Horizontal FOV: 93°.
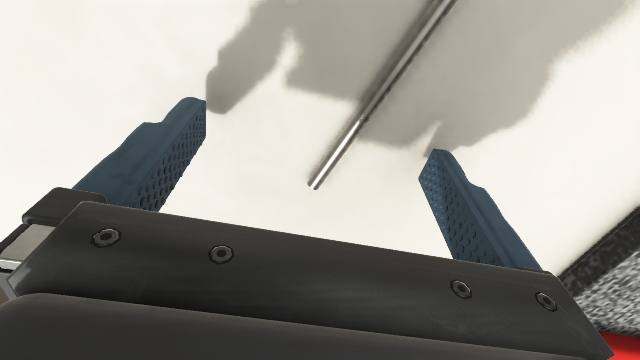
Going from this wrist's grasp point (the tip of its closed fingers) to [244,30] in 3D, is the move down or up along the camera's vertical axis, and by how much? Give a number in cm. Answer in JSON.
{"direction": "up", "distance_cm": 4.8}

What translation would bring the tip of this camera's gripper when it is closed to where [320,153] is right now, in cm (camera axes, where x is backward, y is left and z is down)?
(-2.2, 0.0, 0.4)

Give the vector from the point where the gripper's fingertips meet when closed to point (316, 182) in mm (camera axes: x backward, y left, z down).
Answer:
(-24, 2, 20)

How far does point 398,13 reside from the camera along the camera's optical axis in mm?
132

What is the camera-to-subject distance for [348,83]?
150 mm

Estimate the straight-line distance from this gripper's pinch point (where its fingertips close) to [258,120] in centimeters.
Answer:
3.7

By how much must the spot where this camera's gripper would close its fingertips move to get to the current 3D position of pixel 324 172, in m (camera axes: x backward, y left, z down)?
(-0.020, -0.002, 0.014)

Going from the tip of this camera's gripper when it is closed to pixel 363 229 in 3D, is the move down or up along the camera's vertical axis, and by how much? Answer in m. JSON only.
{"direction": "down", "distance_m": 0.052}

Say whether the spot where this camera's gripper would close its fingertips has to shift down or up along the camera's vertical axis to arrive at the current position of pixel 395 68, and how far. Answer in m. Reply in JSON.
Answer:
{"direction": "up", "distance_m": 0.032}

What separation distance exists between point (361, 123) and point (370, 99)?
0.50 inches

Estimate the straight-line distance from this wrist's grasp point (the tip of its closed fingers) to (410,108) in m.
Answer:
0.050

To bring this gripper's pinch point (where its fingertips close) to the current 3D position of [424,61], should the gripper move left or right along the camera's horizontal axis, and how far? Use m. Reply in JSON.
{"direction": "right", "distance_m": 0.049}

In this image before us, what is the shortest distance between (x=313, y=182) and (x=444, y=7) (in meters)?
0.104

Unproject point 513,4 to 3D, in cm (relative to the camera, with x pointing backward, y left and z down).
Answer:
(-12.9, -8.2, -7.5)

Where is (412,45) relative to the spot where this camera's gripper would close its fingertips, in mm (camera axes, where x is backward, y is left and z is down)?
(19, -40, -40)

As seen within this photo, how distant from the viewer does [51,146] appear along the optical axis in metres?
0.172

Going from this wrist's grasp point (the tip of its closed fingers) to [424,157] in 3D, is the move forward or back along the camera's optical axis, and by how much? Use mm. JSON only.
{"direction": "forward", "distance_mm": 23}

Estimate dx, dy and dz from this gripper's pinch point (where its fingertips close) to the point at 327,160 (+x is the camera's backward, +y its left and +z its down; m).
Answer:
(-0.016, -0.004, 0.008)

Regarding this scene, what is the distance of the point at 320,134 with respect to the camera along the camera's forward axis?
0.166m
